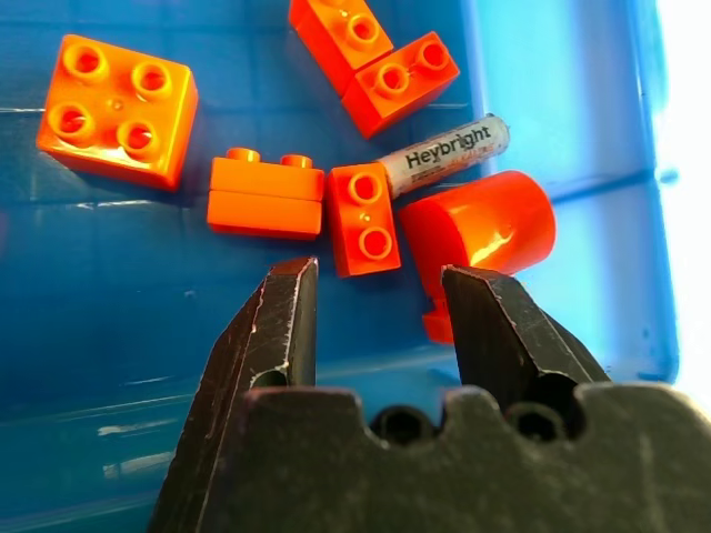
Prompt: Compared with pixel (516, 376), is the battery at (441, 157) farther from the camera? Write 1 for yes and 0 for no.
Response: 1

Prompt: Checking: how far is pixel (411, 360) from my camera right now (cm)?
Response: roughly 14.2 centimeters

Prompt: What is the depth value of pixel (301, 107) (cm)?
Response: roughly 14.6 centimeters

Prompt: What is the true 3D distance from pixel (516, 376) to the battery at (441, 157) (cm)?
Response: roughly 8.7 centimeters

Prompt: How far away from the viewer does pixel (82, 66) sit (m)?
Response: roughly 0.112 meters

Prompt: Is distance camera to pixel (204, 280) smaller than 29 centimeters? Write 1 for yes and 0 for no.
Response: 1

